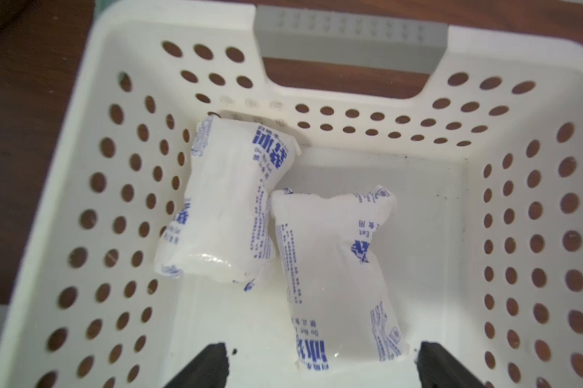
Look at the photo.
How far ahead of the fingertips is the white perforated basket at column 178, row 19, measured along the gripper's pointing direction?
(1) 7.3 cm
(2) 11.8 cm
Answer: (1) 7.3 cm
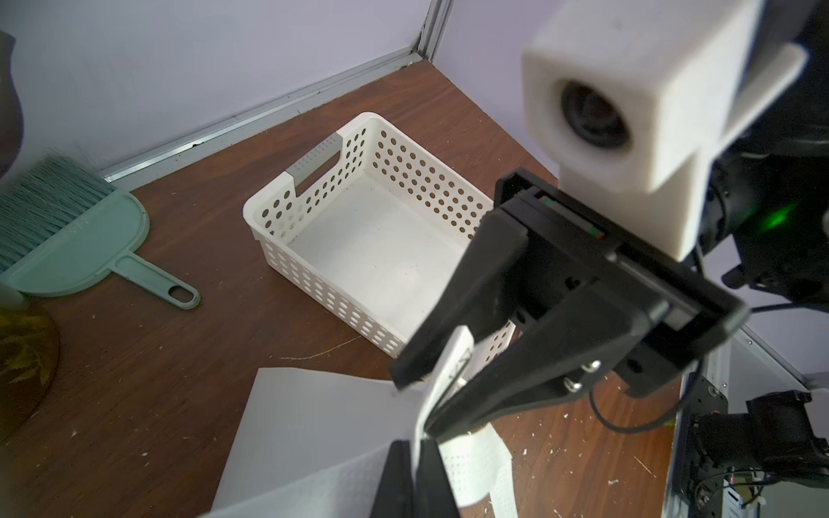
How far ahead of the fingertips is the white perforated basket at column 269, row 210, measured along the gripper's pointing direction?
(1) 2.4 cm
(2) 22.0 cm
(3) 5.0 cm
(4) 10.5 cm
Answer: (2) 22.0 cm
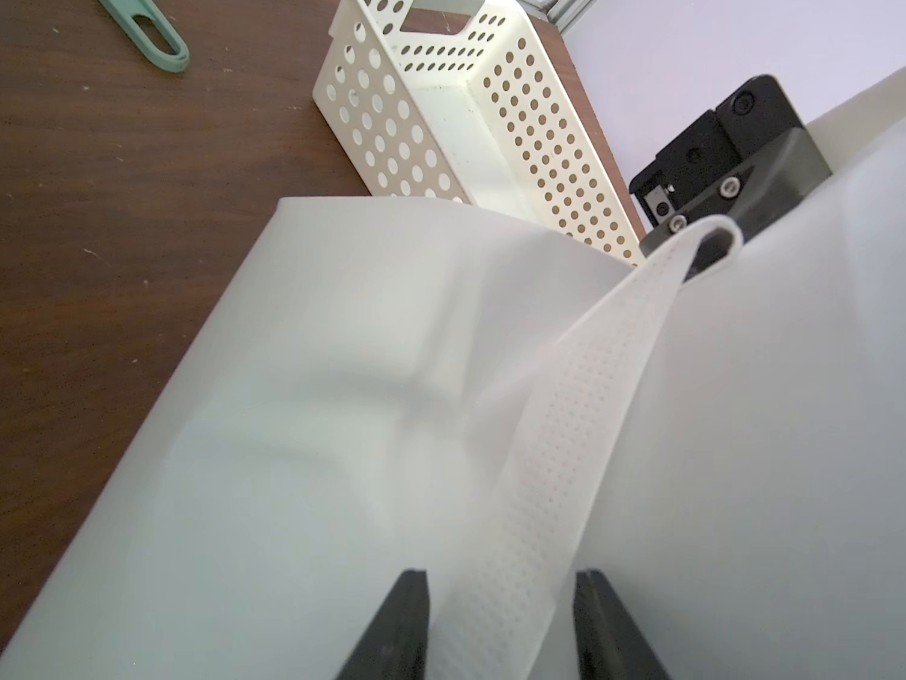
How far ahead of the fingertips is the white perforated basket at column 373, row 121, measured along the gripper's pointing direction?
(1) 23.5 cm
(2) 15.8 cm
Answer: (1) 23.5 cm
